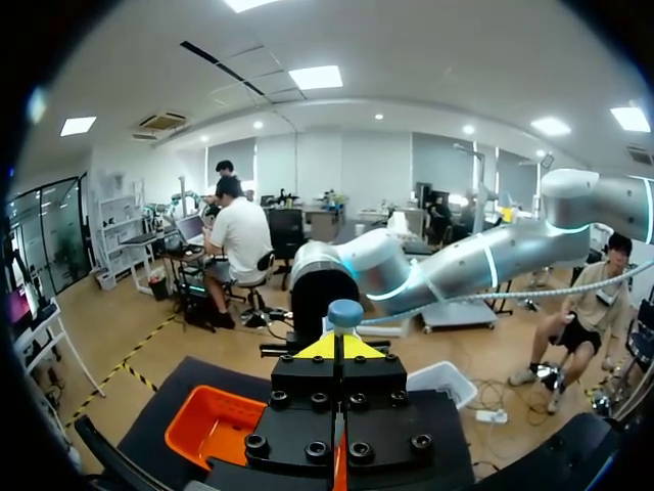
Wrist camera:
1. Could you tell me how far apart the spot at (477,311) and the spot at (421,106) really are? Tell me briefly.
My estimate is 2.95 m.
2. For the spot at (409,366) and the spot at (477,311), whose distance to the camera is larger? Tell me briefly.
The spot at (477,311) is farther.
3. Which is at a greater distance from the camera, the spot at (493,238) or the spot at (184,193)? Tell me briefly.
Farther: the spot at (184,193)
4. Which lies at the greater depth: the spot at (421,106) or the spot at (363,130)? Tell me briefly.
Looks like the spot at (363,130).
5. How far is the spot at (247,350) from where the picture was taken? Tell me briefly.
Its depth is about 1.50 m.
6. The spot at (493,238) to the spot at (409,366), how far? Tell me briefly.
Roughly 1.36 m.
